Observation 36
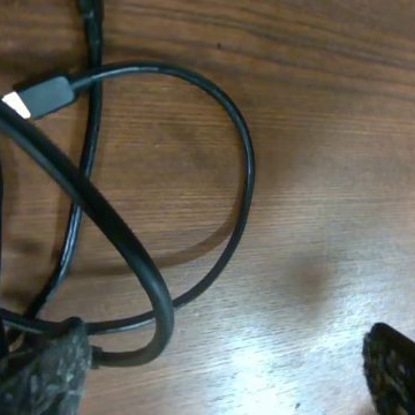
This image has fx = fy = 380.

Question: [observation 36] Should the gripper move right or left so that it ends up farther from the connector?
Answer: Right

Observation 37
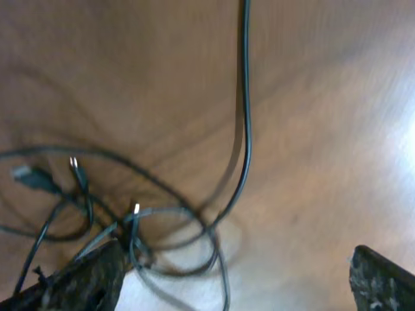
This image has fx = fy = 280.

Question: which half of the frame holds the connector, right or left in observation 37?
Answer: Left

